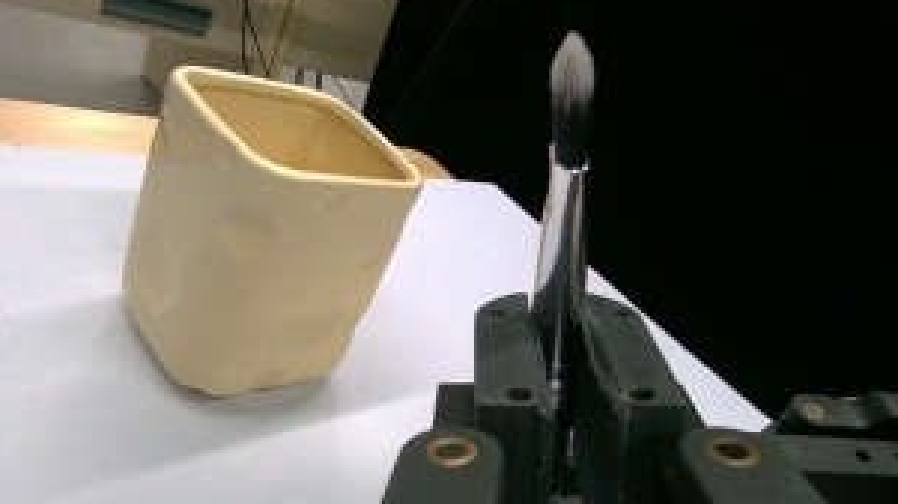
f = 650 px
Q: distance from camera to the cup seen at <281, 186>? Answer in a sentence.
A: The cup seen at <281, 186> lies at roughly 0.211 metres from the camera.
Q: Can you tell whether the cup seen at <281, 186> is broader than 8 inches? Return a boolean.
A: False
